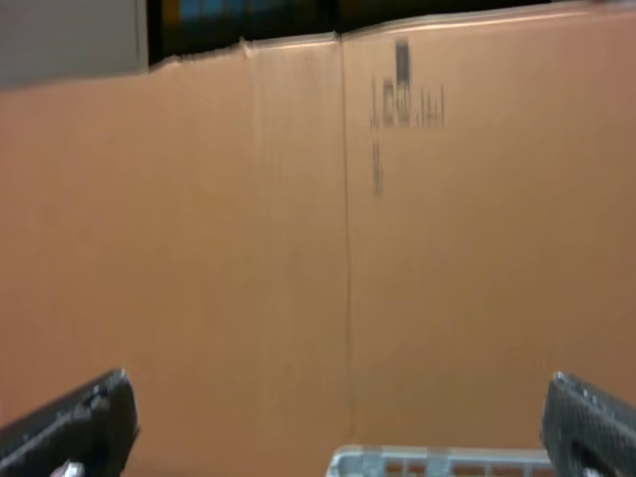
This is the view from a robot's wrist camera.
[request] When you look at this photo, can you tell me which of the two, the spot at pixel x=259, y=164 or the spot at pixel x=20, y=357, is positioned farther away from the camera that took it?
[reply] the spot at pixel x=20, y=357
[request] What's the depth of the spot at pixel x=174, y=68 in this frame (centimetres)?
[reply] 75.2 cm
[request] please estimate depth for the spot at pixel x=139, y=419
Give it in centimetres.
[reply] 79.7 cm
[request] Give an estimate of the distance between the spot at pixel x=174, y=68 and the spot at pixel x=139, y=420. Give it in centimetres.
[reply] 63.4 cm
[request] Tell me the distance between the camera and the spot at pixel x=141, y=200. Give it in centimetres.
[reply] 77.4 cm
[request] What's the distance to the spot at pixel x=139, y=420 from the camera position (centimetres)?
[reply] 79.7 cm
[request] What's the depth of the spot at pixel x=138, y=78 in this frame (centimetres)?
[reply] 77.3 cm
